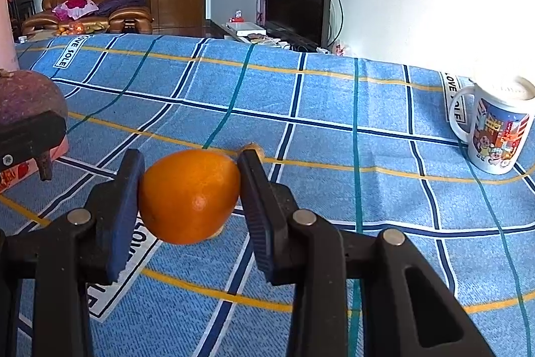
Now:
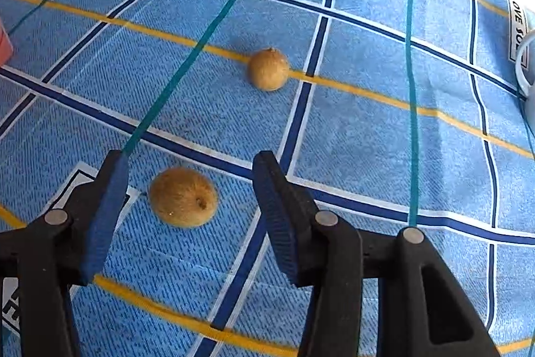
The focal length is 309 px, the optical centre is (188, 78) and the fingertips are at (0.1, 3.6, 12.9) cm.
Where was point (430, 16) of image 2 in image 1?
[372, 109]
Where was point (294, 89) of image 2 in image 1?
[269, 168]
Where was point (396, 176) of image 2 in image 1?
[343, 206]
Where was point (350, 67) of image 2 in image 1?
[308, 152]
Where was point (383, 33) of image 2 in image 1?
[334, 128]
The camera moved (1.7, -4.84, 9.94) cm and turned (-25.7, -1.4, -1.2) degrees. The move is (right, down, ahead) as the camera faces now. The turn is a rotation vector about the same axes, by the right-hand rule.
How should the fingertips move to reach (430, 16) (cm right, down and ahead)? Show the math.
Same point in image 1: (372, 109)
Lens distortion: too large to triangulate
Depth by eye ≈ 21.2 cm
Right of the camera ≈ 21.9 cm
Down from the camera ≈ -5.6 cm
Offset = (right, down, depth) − fingertips = (21.9, -5.6, 21.2) − (0.1, 3.6, 12.9) = (21.8, -9.2, 8.3) cm
If I closed now, would that point be between the fingertips? no
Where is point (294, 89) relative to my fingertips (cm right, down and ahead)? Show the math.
Same point in image 1: (269, 168)
Lens distortion: too large to triangulate
Depth by eye ≈ 18.4 cm
Right of the camera ≈ 6.6 cm
Down from the camera ≈ 0.7 cm
Offset = (right, down, depth) − fingertips = (6.6, 0.7, 18.4) − (0.1, 3.6, 12.9) = (6.5, -2.9, 5.5) cm
If I closed now, would that point be between the fingertips? no
